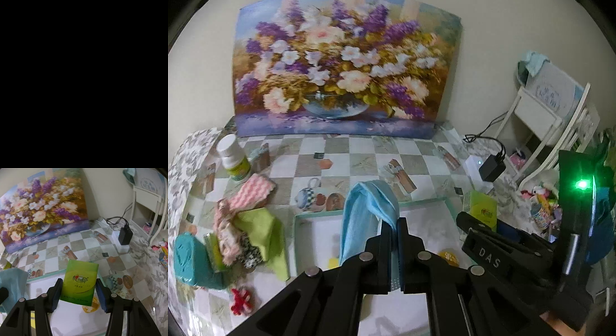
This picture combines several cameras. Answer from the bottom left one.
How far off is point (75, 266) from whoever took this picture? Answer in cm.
11.1 centimetres
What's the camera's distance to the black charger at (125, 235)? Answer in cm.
25.9 centimetres
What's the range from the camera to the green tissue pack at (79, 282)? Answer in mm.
99 millimetres
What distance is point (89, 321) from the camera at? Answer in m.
0.163 metres
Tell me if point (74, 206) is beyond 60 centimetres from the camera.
no
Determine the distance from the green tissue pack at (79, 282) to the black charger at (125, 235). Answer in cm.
24.7 centimetres
